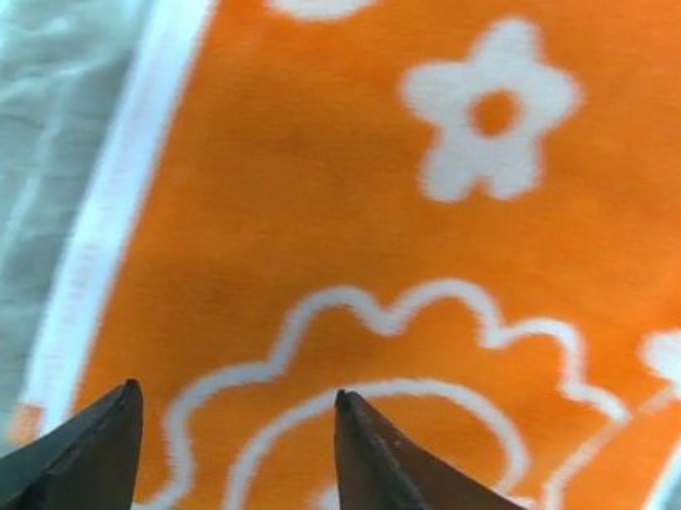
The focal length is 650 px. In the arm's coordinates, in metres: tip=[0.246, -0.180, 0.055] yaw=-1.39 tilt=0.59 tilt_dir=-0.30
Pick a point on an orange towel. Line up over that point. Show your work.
Orange towel: at (461, 173)
Where the gripper would land: (201, 339)
Gap right in the image ~ 0.076 m
Gap up in the image ~ 0.045 m
Image right, in the arm's axes = (cos(yaw), sin(yaw)) = (cos(-1.39), sin(-1.39)) = (0.180, -0.984)
Image up, in the arm's axes = (-sin(yaw), cos(yaw)) = (0.984, 0.180)
Move = gap right * image right + gap up * image up = 0.076 * (0.180, -0.984) + 0.045 * (0.984, 0.180) = (0.058, -0.067) m
Goal = tip + move = (0.246, -0.180) + (0.058, -0.067) = (0.304, -0.247) m
Length of the move = sqrt(0.058**2 + (-0.067)**2) = 0.089 m
Already lined up (within 0.02 m)? 0.089 >= 0.02, so no
